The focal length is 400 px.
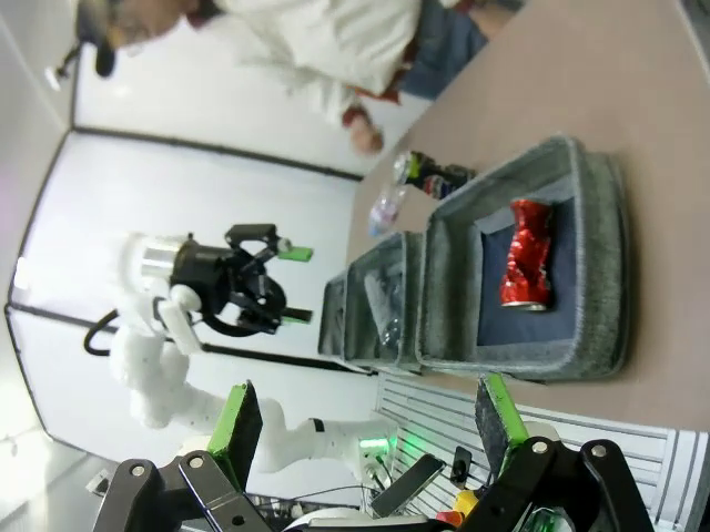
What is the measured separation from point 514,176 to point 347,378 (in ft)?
4.395

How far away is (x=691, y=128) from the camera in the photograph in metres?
0.249

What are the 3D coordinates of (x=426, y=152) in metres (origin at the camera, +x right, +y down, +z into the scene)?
(0.144, -0.265, 0.839)

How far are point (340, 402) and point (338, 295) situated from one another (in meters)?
0.721

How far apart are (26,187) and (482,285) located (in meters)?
1.786

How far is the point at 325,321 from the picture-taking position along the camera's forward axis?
46.22 inches

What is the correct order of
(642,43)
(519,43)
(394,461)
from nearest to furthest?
(642,43) → (519,43) → (394,461)

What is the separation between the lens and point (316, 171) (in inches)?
79.21

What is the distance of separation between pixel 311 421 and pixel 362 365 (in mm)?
450

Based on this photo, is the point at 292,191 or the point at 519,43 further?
the point at 292,191

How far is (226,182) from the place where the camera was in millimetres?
1809

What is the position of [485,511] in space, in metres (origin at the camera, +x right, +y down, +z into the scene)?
(0.027, 0.051, 0.073)

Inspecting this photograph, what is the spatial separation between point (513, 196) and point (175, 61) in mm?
1477

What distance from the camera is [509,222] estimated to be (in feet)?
1.634

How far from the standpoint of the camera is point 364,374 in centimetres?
165.1

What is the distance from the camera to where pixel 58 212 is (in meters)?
1.457

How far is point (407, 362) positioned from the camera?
57.7cm

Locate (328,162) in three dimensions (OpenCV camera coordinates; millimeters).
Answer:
(-167, -601, 2100)

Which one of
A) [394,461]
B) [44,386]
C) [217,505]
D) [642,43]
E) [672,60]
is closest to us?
[217,505]

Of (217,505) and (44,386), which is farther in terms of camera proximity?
(44,386)

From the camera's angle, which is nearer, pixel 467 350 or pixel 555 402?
pixel 555 402

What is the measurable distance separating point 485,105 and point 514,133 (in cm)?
12.0

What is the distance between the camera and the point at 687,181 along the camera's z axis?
25.6 centimetres
